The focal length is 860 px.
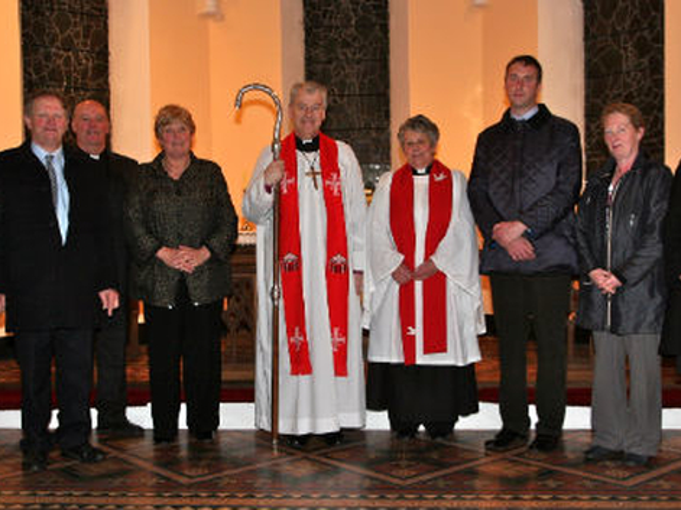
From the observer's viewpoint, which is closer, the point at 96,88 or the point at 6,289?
the point at 6,289

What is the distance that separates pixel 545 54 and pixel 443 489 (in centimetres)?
602

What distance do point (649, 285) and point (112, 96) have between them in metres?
6.61

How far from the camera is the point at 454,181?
16.6 ft

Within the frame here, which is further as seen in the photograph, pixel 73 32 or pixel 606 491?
pixel 73 32

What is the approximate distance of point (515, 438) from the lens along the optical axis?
500 centimetres

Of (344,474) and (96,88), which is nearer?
(344,474)

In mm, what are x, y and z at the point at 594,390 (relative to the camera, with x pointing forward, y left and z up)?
(4684, -1383, -739)

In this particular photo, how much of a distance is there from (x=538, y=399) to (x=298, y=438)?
1399 mm

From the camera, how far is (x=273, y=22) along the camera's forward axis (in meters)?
9.90

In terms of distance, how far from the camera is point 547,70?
900 centimetres

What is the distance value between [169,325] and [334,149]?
1429 millimetres

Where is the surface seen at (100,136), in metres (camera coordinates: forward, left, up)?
(5.31, 1.50, 0.74)

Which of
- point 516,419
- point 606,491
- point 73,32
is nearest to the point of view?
point 606,491

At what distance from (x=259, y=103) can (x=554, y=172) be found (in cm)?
549

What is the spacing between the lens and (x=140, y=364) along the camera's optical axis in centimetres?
714

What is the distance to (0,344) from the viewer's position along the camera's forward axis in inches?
309

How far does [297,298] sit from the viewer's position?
498 centimetres

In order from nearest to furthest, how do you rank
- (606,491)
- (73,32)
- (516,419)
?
1. (606,491)
2. (516,419)
3. (73,32)

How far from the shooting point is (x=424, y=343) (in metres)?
4.93

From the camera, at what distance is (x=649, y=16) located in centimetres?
863

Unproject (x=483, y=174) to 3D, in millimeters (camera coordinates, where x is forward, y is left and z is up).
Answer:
(4991, -831, 471)

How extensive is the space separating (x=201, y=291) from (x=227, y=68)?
5.45 meters
